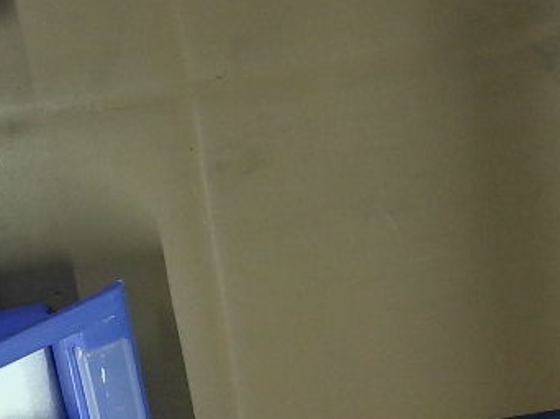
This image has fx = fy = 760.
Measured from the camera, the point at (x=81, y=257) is 44 centimetres away.
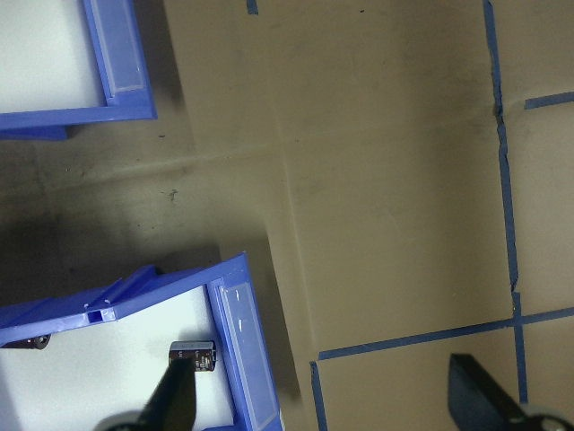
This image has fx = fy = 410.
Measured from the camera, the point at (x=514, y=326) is 47 centimetres away.
